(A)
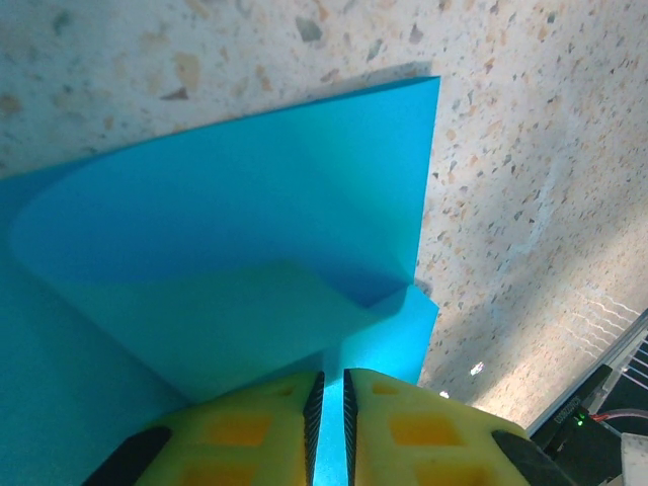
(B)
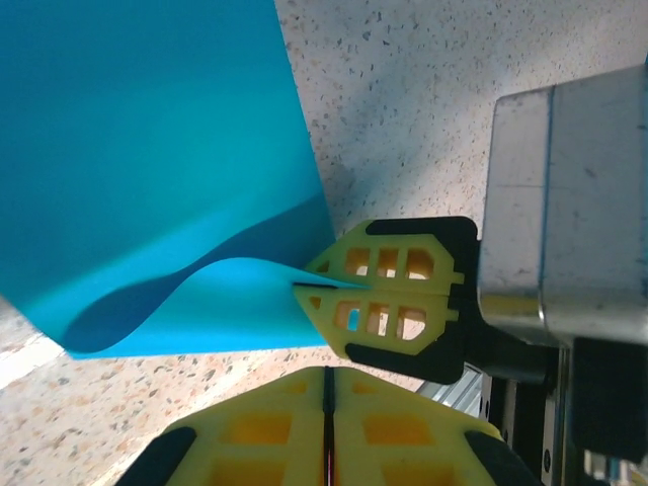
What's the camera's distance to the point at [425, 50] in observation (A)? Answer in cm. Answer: Depth: 6.7cm.
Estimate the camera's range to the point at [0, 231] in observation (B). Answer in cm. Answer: Approximately 9.0cm.
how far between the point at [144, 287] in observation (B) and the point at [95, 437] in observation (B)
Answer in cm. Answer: Straight line: 5.0cm.
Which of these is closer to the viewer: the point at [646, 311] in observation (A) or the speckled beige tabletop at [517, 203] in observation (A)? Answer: The speckled beige tabletop at [517, 203] in observation (A) is nearer the lens.
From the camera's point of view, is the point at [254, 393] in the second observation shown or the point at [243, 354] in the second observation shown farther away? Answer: The point at [243, 354] in the second observation shown is deeper.
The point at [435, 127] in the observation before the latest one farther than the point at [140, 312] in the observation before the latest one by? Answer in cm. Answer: About 2.3cm further away.
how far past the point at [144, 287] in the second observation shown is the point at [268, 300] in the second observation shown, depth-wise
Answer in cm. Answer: The point at [268, 300] in the second observation shown is 3.0cm farther back.
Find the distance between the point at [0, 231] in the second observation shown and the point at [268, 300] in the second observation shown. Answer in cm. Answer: 8.3cm
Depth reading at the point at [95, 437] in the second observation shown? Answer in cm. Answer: 12.1cm.
